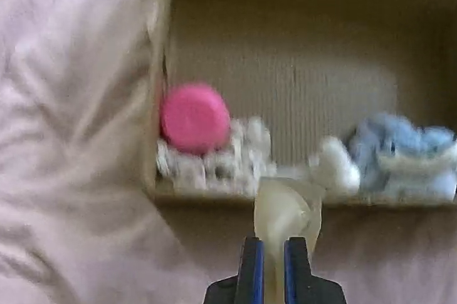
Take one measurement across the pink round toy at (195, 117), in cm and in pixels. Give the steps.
Actual size ≈ 4.9 cm
Endpoints: (195, 82), (195, 155)
Apparent size = 155 − 82 = 73 px
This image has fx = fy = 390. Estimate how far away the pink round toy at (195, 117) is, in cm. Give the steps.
Depth = focal length × actual size / apparent size = 390 × 4.9 / 73 = 26.2 cm
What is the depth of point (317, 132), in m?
0.315
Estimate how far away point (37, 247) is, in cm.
21.1
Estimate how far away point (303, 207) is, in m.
0.137
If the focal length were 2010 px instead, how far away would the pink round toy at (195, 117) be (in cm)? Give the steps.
Depth = focal length × actual size / apparent size = 2010 × 4.9 / 73 = 134.9 cm
